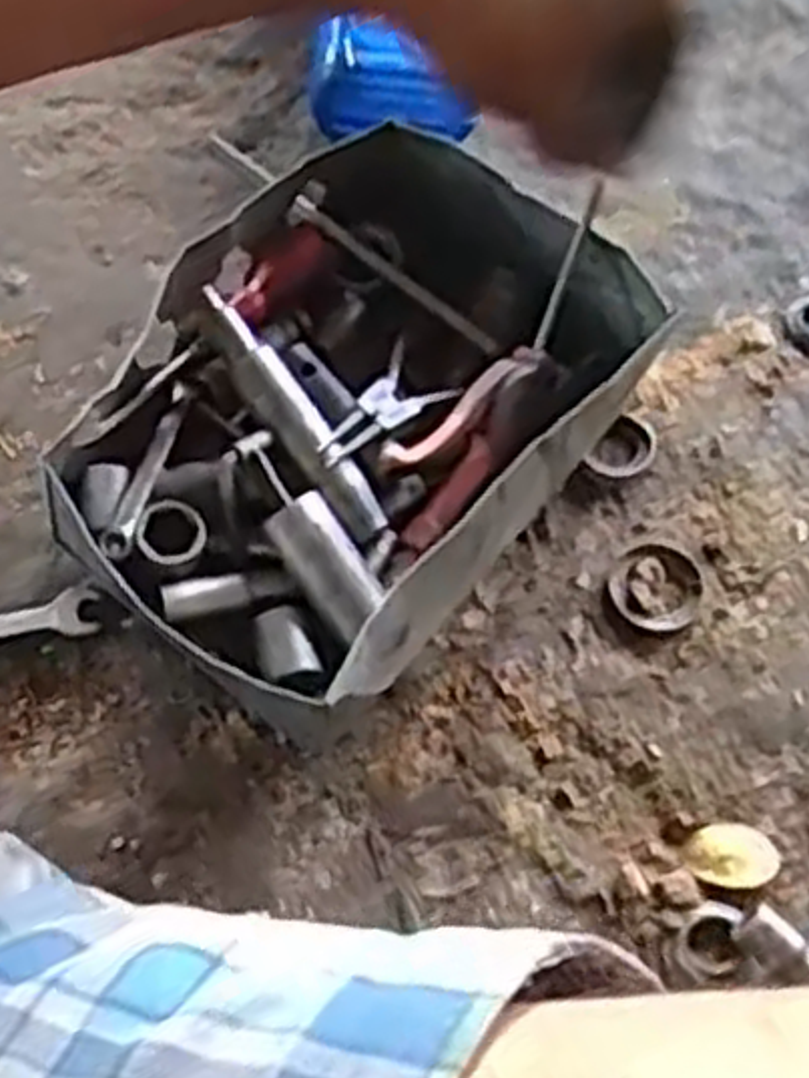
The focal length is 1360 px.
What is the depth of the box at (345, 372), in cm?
75.8
